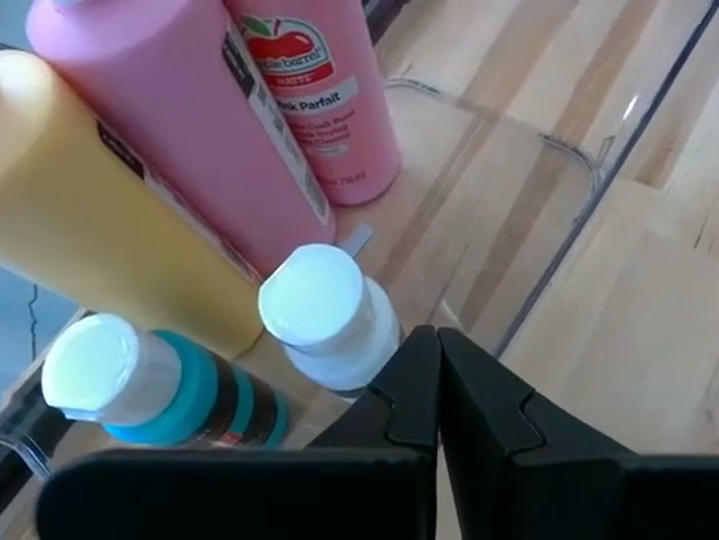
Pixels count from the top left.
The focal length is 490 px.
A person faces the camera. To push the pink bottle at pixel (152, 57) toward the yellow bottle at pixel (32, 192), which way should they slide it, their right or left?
right
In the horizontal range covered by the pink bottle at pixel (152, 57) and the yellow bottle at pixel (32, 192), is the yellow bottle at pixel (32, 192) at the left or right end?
left
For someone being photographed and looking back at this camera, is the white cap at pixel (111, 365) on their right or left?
right
